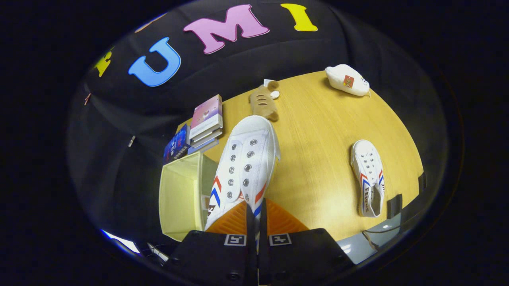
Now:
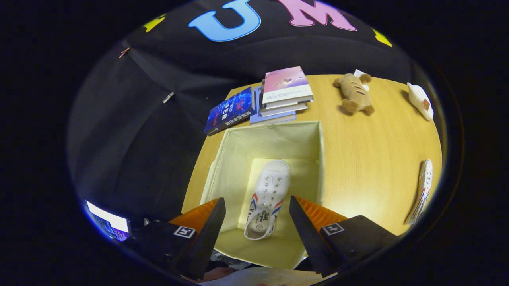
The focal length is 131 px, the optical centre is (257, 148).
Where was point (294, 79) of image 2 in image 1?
[210, 111]
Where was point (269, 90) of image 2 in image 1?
[193, 126]
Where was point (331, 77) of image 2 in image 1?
[247, 94]
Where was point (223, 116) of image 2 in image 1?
[171, 153]
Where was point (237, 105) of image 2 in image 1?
[178, 142]
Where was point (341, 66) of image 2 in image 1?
[257, 78]
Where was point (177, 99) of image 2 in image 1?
[139, 141]
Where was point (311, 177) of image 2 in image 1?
hidden
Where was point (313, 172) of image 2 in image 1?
hidden
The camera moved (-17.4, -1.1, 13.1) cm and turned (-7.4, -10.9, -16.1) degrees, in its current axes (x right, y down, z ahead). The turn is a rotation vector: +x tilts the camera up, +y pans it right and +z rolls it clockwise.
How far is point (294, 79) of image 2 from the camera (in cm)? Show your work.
Same point in image 1: (210, 111)
Lens distortion: too large to triangulate
Depth by eye ≈ 39.8 cm
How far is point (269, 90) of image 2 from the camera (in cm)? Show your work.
Same point in image 1: (193, 126)
Lens distortion: too large to triangulate
Depth by eye ≈ 41.3 cm
